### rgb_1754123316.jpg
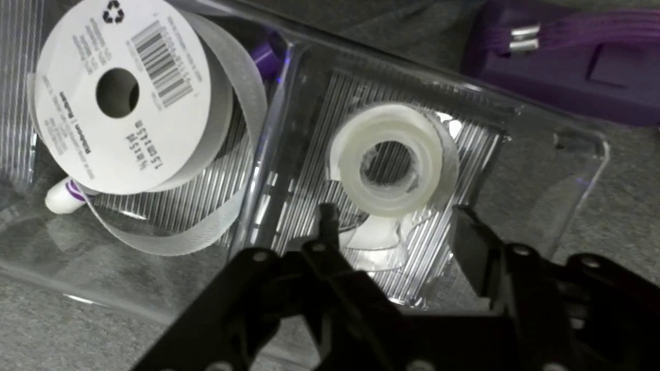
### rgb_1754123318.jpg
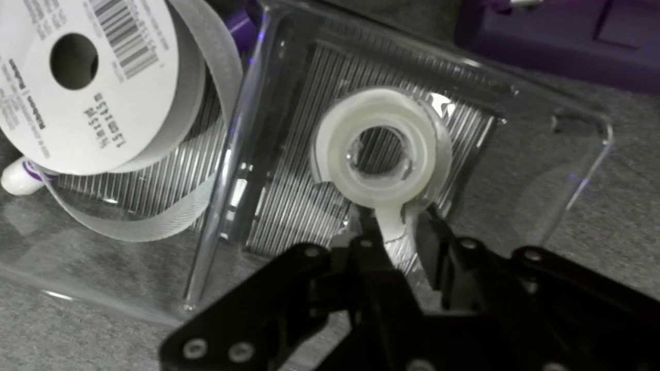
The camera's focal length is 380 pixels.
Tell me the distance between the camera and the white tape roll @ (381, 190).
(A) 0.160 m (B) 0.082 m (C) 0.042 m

(A)

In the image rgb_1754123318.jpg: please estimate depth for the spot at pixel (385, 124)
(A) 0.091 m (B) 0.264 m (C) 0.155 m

(C)

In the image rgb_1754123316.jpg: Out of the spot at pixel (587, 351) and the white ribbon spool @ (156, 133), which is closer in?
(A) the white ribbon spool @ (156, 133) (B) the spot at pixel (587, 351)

(B)

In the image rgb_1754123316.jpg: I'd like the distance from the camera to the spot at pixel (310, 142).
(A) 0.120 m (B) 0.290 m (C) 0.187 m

(C)

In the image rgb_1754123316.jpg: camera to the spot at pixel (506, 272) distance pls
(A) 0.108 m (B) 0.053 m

(A)

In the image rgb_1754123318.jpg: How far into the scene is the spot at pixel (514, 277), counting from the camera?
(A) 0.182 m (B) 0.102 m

(B)

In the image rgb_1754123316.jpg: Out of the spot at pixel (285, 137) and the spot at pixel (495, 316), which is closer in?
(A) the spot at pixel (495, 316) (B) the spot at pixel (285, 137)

(A)

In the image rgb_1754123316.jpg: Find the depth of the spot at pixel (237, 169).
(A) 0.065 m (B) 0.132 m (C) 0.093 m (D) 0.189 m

(D)

